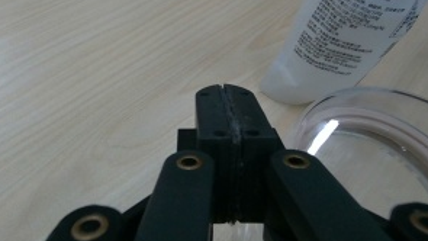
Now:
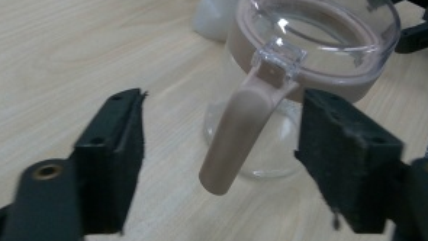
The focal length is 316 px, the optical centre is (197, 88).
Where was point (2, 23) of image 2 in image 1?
[55, 98]
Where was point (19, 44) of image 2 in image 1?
[75, 126]
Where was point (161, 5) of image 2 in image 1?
[221, 57]
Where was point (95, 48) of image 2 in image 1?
[155, 126]
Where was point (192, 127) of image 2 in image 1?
hidden
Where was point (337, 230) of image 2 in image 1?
out of view
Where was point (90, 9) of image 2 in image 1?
[145, 70]
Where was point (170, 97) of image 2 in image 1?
hidden
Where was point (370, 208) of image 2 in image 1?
on the gripper
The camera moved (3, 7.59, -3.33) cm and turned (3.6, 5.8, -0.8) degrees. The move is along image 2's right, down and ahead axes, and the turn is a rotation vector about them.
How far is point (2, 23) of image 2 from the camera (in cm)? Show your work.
Same point in image 1: (55, 98)
Lens distortion: small
With the camera's turn undone = (55, 98) rotated by (-3.6, -5.8, 0.8) degrees = (14, 117)
Parallax in y = 117 - 23 = 94 px
Pixels from centre = 117 - 88 = 29 px
Depth = (focal length * move down - pixels from centre * move ahead) / parallax = (316 * 7.59 - 29 * (-3.33)) / 94 = (2398.44 - (-96.57)) / 94 = 2495.01 / 94 = 26.5 cm
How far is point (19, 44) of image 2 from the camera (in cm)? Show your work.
Same point in image 1: (75, 126)
Lens distortion: small
With the camera's turn undone = (75, 126) rotated by (-3.6, -5.8, 0.8) degrees = (34, 147)
Parallax in y = 147 - 44 = 103 px
Pixels from centre = 147 - 88 = 59 px
Depth = (focal length * move down - pixels from centre * move ahead) / parallax = (316 * 7.59 - 59 * (-3.33)) / 103 = (2398.44 - (-196.47)) / 103 = 2594.91 / 103 = 25.2 cm
